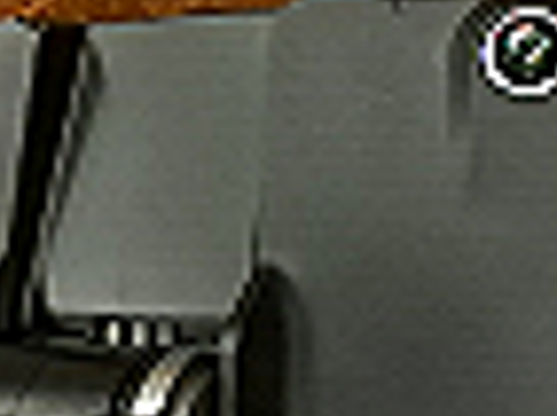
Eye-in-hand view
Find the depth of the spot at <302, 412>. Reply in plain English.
Approximately 420 mm.
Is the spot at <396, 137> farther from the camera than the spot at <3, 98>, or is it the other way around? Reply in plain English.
It's the spot at <3, 98>.
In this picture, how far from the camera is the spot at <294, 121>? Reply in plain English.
I'd estimate 452 mm.
